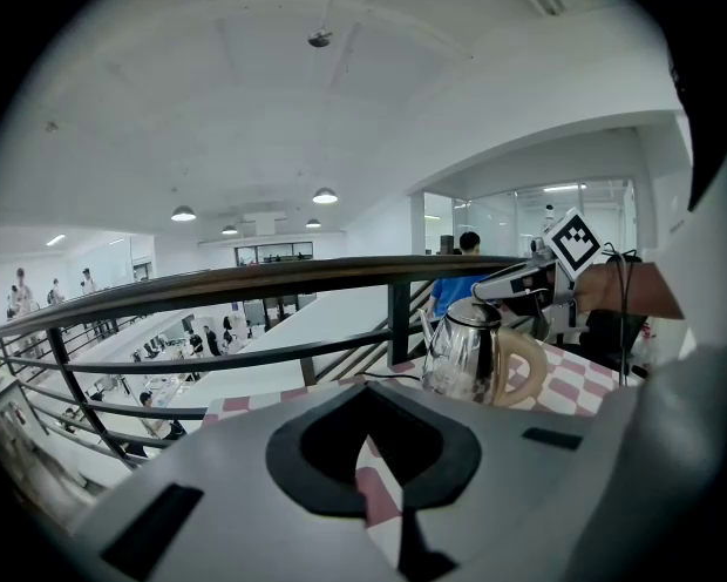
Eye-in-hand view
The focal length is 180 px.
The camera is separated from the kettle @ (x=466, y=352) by 24.4 centimeters.
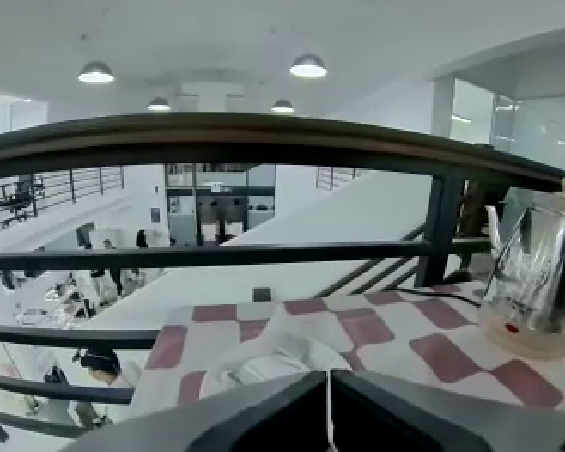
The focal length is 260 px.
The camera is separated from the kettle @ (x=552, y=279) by 21.2 centimeters.
